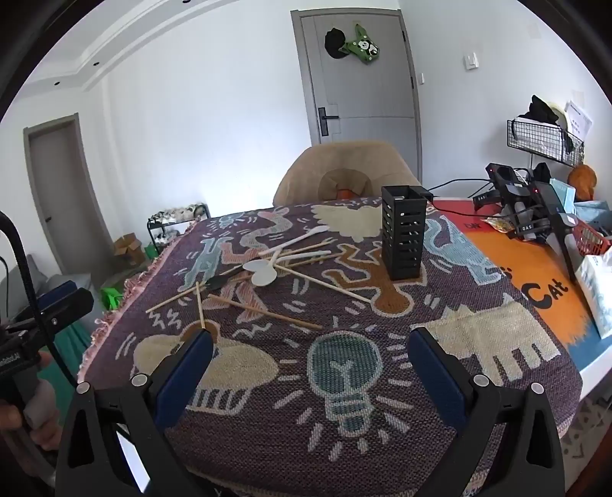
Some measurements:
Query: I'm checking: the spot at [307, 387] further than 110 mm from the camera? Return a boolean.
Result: True
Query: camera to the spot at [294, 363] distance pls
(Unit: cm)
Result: ~23.6 cm
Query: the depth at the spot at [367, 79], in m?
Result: ~1.325 m
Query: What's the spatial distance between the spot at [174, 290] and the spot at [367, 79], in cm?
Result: ~183.8 cm
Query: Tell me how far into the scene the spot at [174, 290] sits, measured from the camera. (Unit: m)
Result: ~0.384 m
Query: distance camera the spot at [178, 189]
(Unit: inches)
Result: ~73.8 in
